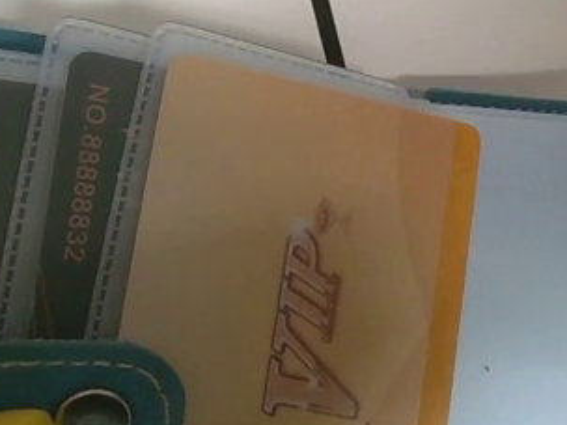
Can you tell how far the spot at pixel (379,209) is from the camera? 0.117 m
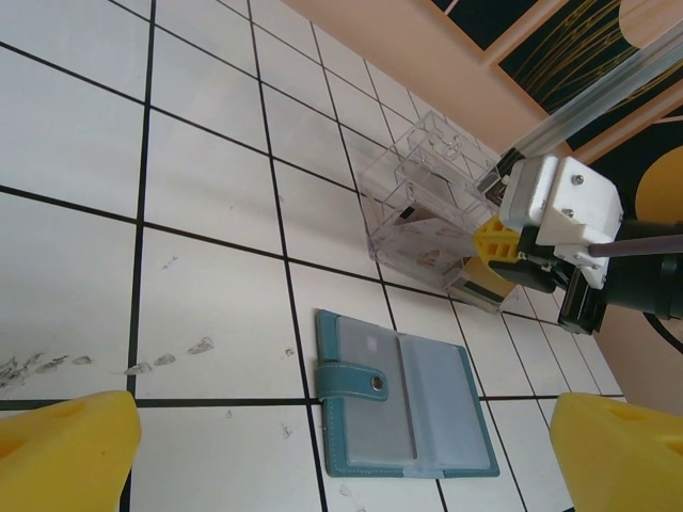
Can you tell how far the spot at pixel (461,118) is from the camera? 0.786 m
